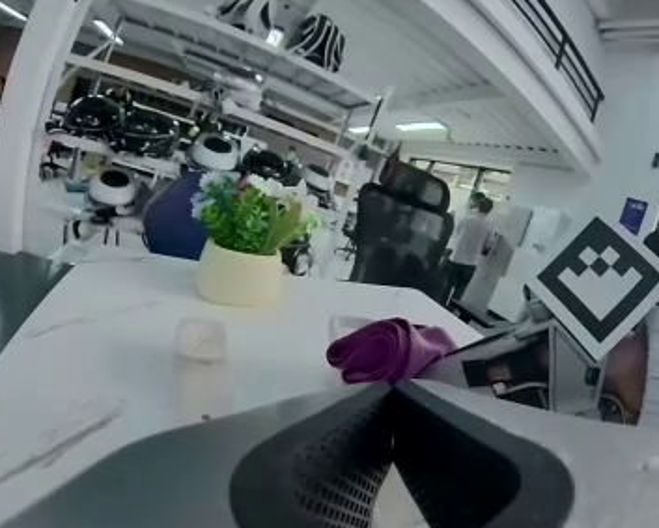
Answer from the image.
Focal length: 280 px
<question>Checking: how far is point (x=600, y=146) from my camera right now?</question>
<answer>roughly 2.42 meters</answer>
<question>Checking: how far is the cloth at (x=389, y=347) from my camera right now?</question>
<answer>roughly 0.21 meters</answer>
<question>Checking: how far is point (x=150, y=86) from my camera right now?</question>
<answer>roughly 1.32 meters</answer>
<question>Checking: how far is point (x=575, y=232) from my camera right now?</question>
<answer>roughly 0.12 meters</answer>
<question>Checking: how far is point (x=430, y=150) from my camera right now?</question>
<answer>roughly 5.26 meters</answer>
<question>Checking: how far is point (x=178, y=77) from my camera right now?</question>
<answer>roughly 5.08 meters</answer>
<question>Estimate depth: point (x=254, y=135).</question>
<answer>roughly 6.17 meters</answer>
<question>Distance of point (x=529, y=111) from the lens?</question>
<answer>roughly 2.09 meters</answer>
